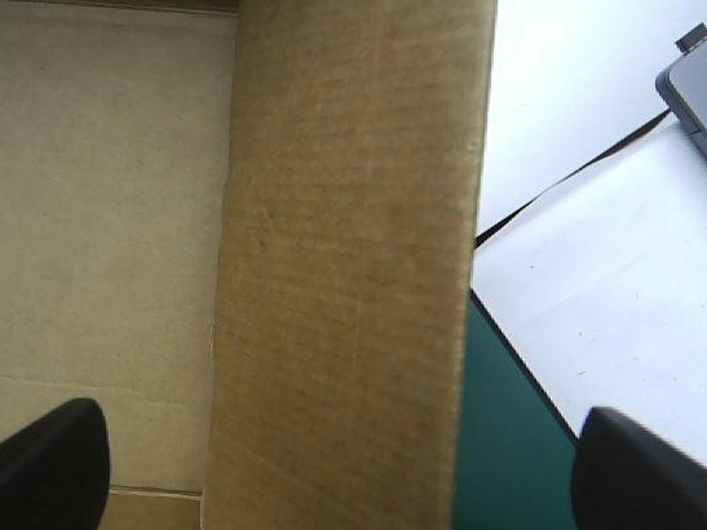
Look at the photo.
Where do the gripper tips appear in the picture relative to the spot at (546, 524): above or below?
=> above
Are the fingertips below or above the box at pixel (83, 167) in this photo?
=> below
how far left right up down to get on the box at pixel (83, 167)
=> 9.8 cm to the left, 2.7 cm up
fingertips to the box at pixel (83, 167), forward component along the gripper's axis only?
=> 14.0 cm
